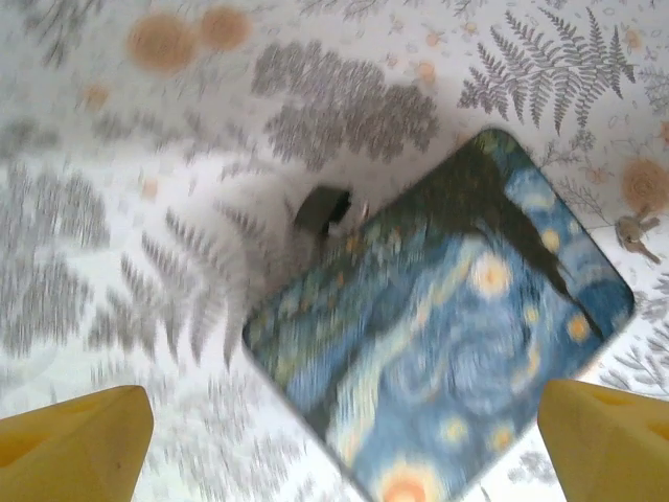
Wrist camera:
The distance between the lens and the spot at column 622, row 131 is 31.6 centimetres.
From the viewpoint of this photo, the spot at column 524, row 108 is 30.2 centimetres away.
Between the spot at column 561, row 111 and the spot at column 223, row 58, the more distant from the lens is the spot at column 561, row 111.
Along the camera's viewing axis, the spot at column 2, row 268 is 23.2 centimetres out.
Looking through the camera, the spot at column 392, row 240 is about 19.4 centimetres away.
The distance between the camera and the spot at column 264, row 96 comes out to 26.8 centimetres.
